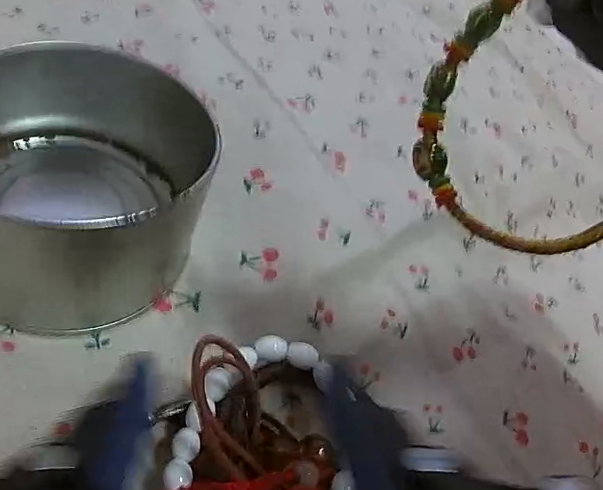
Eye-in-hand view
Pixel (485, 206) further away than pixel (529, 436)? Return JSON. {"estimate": true}
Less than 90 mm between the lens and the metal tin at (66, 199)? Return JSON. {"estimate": false}
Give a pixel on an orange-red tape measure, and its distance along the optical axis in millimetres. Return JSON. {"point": null, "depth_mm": null}
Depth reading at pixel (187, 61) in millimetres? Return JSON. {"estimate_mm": 244}
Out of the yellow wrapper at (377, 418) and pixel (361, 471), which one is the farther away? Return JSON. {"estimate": null}
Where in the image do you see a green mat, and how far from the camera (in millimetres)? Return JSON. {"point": null, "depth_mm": null}
